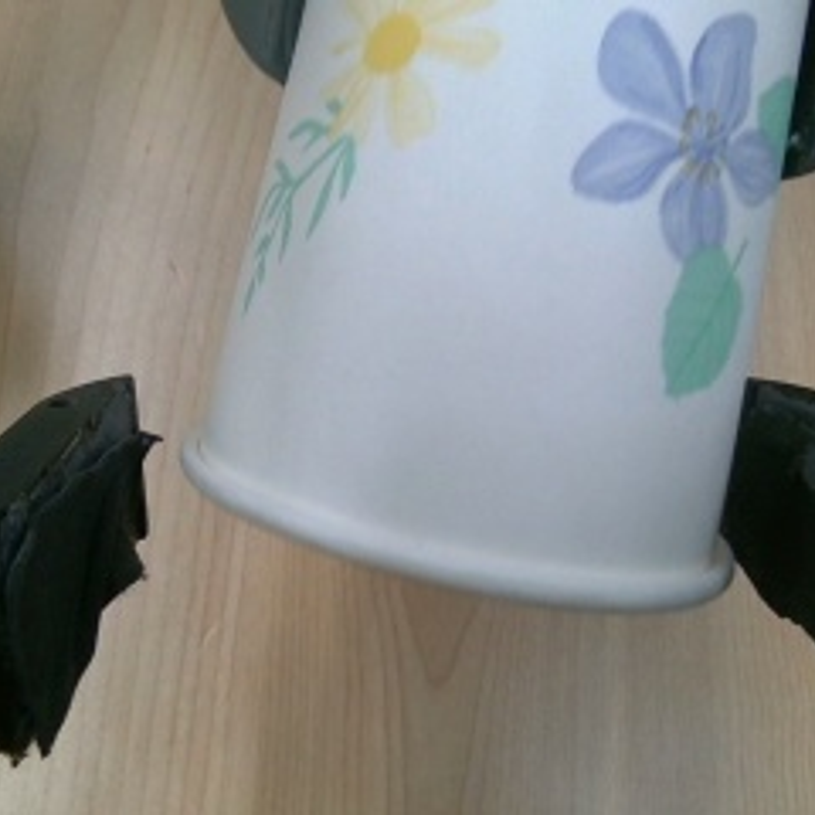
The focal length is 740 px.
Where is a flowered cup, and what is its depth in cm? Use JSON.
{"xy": [466, 429], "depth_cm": 6.4}
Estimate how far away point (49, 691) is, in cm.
7.2
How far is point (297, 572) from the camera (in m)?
0.19
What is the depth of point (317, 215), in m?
0.07
